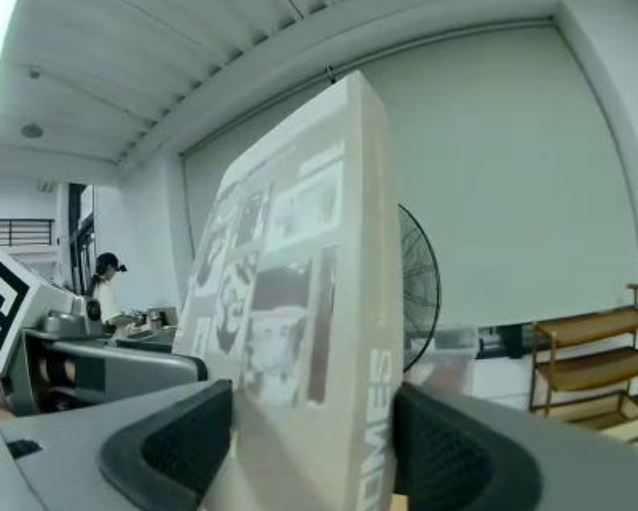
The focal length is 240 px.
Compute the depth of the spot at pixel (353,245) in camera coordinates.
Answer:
0.089 m
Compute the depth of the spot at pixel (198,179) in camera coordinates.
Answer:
2.128 m
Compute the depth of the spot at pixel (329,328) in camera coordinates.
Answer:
0.079 m
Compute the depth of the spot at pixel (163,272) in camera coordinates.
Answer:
2.079 m
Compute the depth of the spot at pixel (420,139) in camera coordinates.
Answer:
1.330 m
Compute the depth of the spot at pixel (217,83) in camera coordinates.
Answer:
1.649 m
